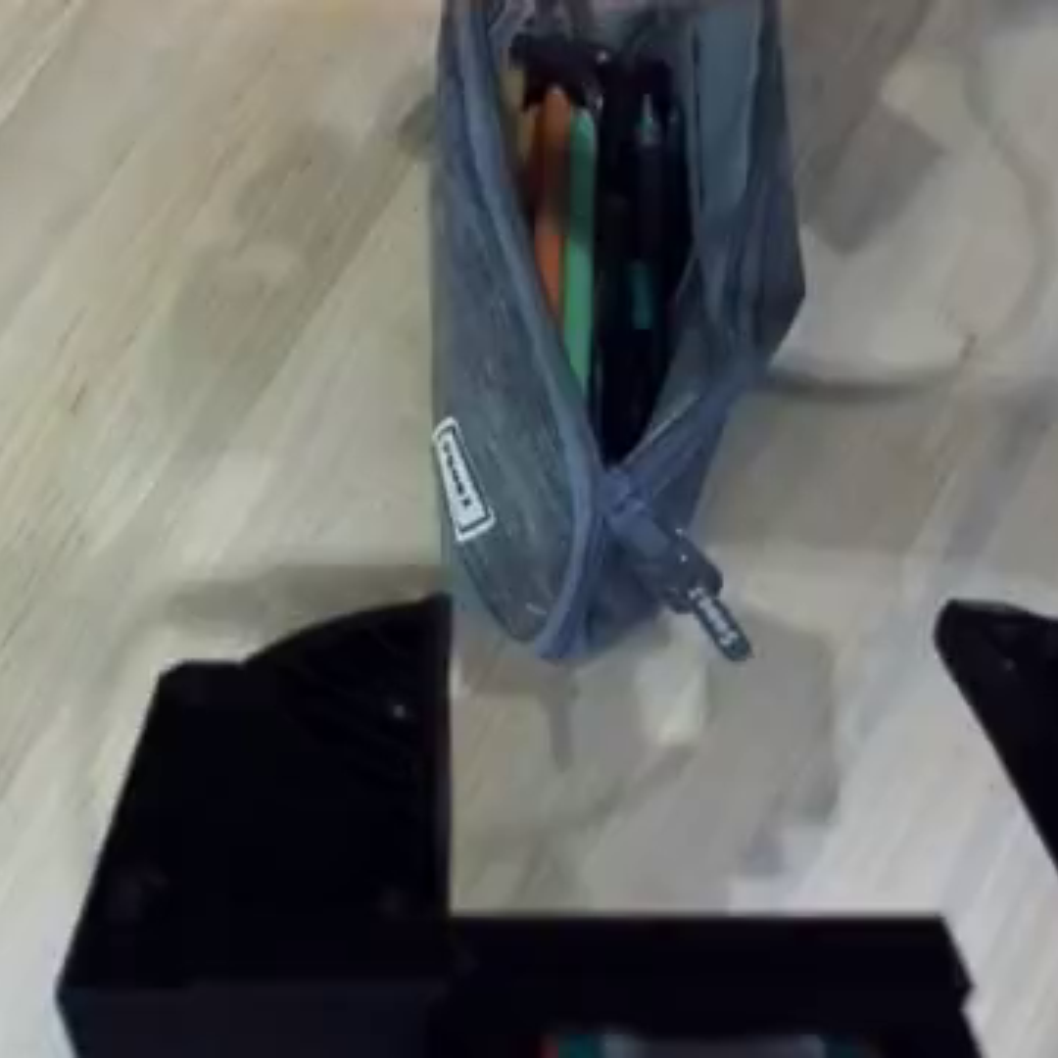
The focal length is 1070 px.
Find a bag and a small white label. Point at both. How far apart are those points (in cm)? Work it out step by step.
Bag: at (571, 556), depth ≈ 29.8 cm
Small white label: at (474, 518), depth ≈ 33.3 cm
Difference across the image ≈ 2.9 cm
Depth difference = 33.3 − 29.8 = 3.5 cm
Total distance = √(difference across the image² + depth difference²) = √(2.9² + 3.5²) = 4.5 cm
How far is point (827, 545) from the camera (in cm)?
38.4
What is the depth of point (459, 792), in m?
0.368
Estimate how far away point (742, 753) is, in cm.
37.3
